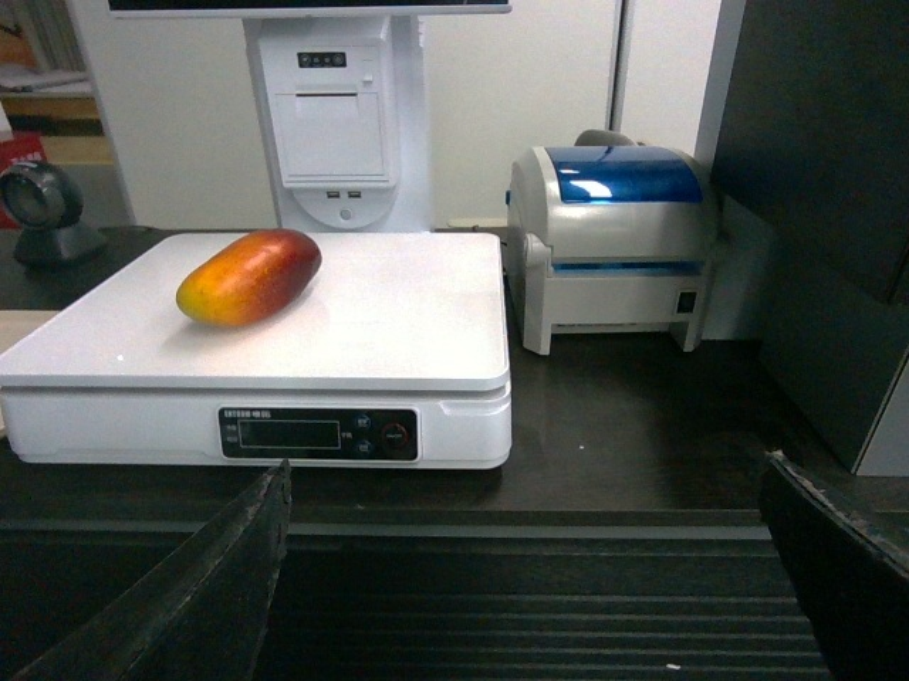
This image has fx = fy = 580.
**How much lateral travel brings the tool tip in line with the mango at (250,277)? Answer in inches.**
left by 6.4 inches

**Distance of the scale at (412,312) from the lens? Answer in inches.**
17.7 inches

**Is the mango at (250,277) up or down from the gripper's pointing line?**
down

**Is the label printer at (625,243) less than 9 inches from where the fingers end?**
no

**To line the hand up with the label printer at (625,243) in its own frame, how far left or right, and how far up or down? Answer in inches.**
right by 5.0 inches / down by 3.9 inches

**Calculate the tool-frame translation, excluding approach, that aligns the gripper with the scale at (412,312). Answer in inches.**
left by 2.1 inches / down by 5.0 inches

